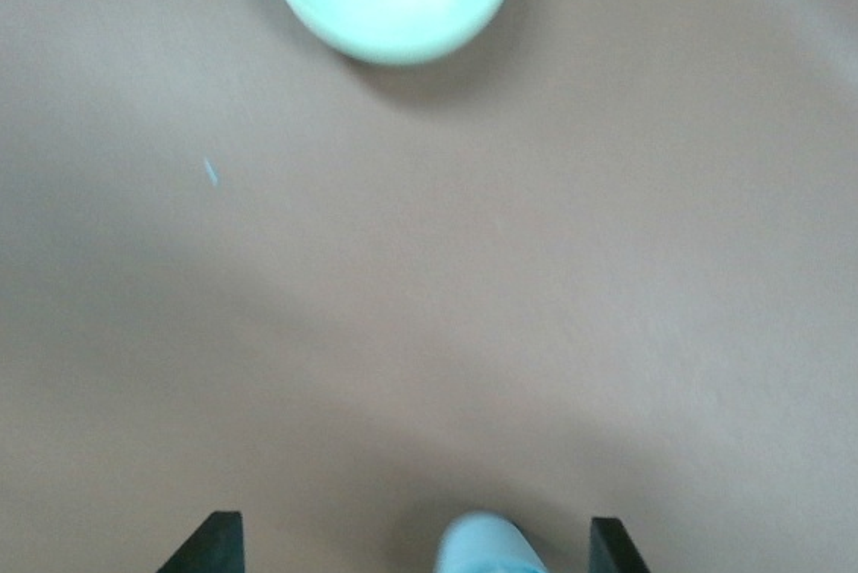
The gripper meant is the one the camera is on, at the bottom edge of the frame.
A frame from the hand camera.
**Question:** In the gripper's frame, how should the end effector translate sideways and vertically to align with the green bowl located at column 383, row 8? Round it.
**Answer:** It's 0.03 meters left and 0.23 meters up.

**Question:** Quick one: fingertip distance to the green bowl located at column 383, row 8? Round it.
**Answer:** About 0.31 meters straight-line.

